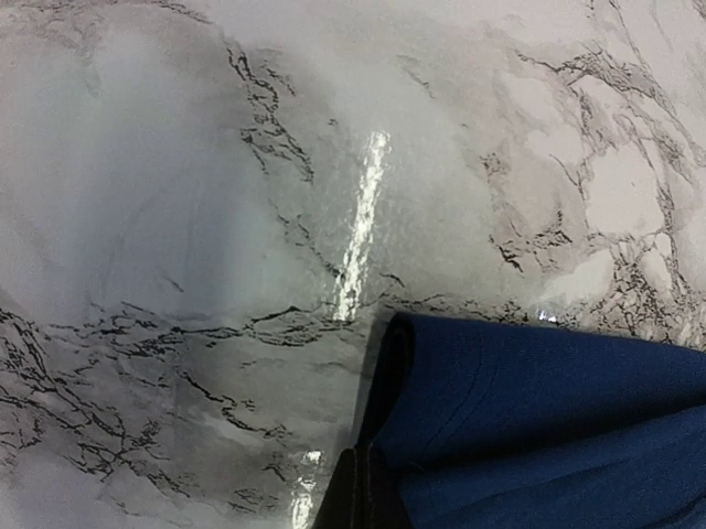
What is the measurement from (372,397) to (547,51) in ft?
0.433

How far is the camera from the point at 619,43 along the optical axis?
0.114m

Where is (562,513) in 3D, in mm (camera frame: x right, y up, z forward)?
(104, -124, 144)

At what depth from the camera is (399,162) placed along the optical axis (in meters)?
0.098

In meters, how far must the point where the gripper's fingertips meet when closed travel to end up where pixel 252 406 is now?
0.035

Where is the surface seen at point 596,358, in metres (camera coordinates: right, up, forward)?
(0.096, -0.035, 0.127)

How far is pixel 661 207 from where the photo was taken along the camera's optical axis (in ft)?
0.426

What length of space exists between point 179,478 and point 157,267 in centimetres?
6.6

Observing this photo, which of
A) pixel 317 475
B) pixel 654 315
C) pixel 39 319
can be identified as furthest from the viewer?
pixel 654 315

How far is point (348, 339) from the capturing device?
0.333ft

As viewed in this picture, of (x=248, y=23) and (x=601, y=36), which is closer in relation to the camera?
(x=248, y=23)

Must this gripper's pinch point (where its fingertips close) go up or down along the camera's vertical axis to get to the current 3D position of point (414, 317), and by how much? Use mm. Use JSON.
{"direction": "up", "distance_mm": 40}

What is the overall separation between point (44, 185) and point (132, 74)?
39 mm

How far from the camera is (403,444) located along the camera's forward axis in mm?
109

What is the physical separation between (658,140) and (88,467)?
10.19 inches

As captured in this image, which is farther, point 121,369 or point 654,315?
point 654,315

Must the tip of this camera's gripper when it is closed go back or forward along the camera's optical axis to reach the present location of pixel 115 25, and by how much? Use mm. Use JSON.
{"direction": "back", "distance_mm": 20}

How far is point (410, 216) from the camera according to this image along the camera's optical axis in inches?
3.98

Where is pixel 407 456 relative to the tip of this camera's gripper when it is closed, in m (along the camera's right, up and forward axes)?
(0.015, -0.007, 0.017)

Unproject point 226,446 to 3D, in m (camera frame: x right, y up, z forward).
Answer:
(-0.039, -0.052, 0.097)

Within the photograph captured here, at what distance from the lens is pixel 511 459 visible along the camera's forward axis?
12.1 cm

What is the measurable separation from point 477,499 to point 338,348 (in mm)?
88

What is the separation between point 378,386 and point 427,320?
0.024 m

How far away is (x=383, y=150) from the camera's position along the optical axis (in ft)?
0.317

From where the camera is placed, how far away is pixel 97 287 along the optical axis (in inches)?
3.26

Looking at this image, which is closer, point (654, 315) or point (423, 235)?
point (423, 235)

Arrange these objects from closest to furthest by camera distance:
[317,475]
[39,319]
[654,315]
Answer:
1. [39,319]
2. [317,475]
3. [654,315]
